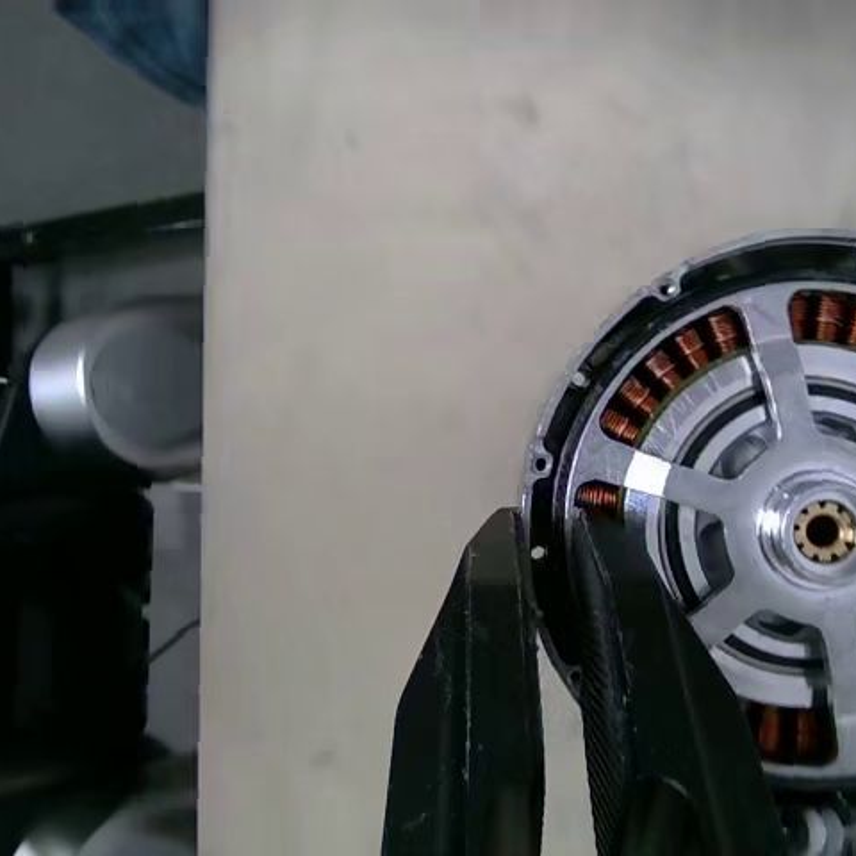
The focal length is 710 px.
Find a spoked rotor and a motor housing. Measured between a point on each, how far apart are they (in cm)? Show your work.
Spoked rotor: at (819, 530), depth ≈ 9.1 cm
Motor housing: at (830, 321), depth ≈ 9.6 cm
Offset across the image ≈ 2.8 cm
Depth offset = 9.6 - 9.1 = 0.5 cm
Total distance = √(offset across the image² + depth offset²) = √(2.8² + 0.5²) = 2.8 cm
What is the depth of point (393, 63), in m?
0.18
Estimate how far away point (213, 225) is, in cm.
18.6
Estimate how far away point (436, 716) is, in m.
0.06
